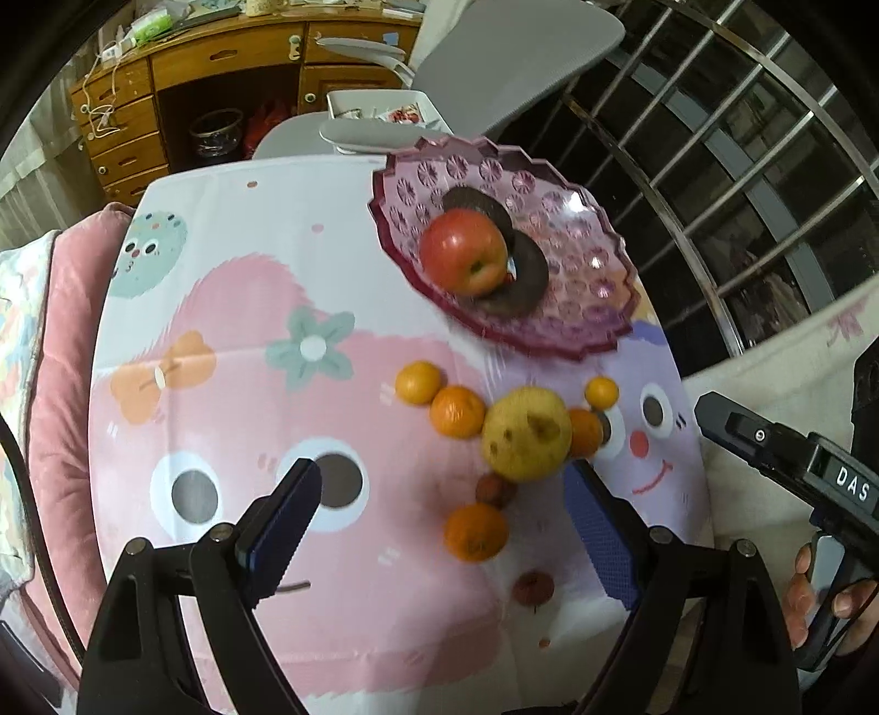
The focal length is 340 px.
(1) The red apple @ (462, 249) less wide than 2.9 cm?
Solution: No
(2) Compare the dark avocado @ (459, 197) with the red apple @ (462, 249): which one is closer to the camera?
Solution: The red apple
